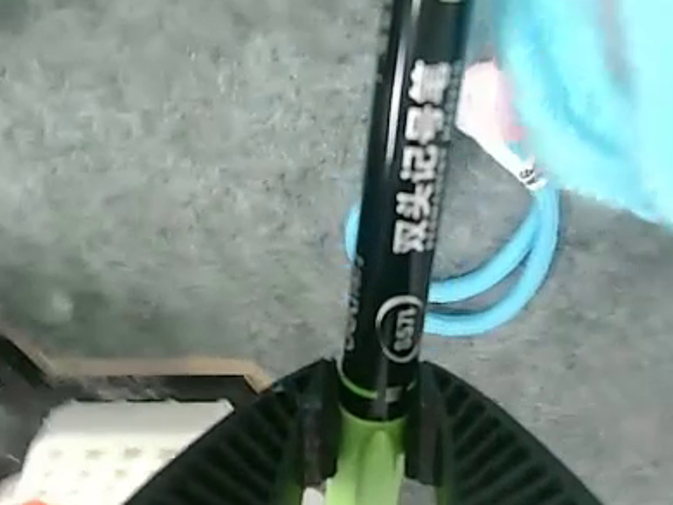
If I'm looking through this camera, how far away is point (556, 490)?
Close to 10cm.
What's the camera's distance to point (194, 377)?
That's 24cm.
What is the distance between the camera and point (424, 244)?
Its depth is about 12cm.
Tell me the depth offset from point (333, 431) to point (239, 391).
11cm.
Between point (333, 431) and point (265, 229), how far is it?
Straight line: 9cm.
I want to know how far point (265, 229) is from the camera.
21cm.
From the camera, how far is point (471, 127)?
I'd estimate 18cm.
